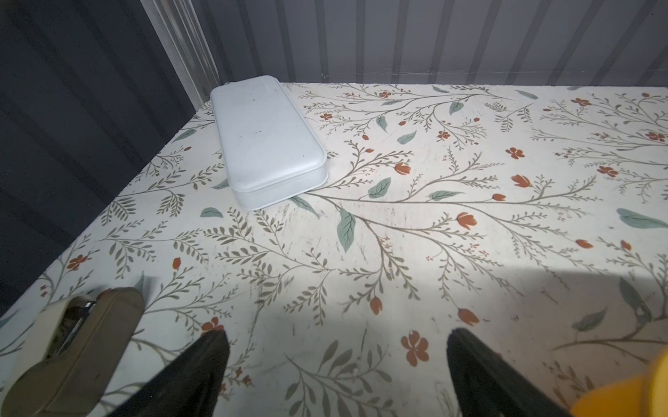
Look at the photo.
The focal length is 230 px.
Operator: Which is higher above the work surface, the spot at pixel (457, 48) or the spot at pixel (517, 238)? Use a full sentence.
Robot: The one that's higher is the spot at pixel (457, 48).
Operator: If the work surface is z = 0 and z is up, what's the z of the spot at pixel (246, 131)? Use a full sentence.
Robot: Measured up from the work surface, the spot at pixel (246, 131) is at 0.030 metres.
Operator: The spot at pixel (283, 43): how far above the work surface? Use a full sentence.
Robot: Measured up from the work surface, the spot at pixel (283, 43) is at 0.040 metres.
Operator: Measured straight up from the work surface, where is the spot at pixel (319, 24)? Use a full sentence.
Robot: Measured up from the work surface, the spot at pixel (319, 24) is at 0.061 metres.
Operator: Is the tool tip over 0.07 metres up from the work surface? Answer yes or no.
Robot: No.
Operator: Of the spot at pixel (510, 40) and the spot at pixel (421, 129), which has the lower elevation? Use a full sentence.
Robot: Of the spot at pixel (510, 40) and the spot at pixel (421, 129), the spot at pixel (421, 129) is lower.
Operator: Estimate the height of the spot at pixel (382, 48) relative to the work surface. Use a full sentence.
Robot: Relative to the work surface, the height of the spot at pixel (382, 48) is 0.031 metres.
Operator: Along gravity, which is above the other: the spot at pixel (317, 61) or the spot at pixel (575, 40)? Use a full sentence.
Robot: The one that's higher is the spot at pixel (575, 40).
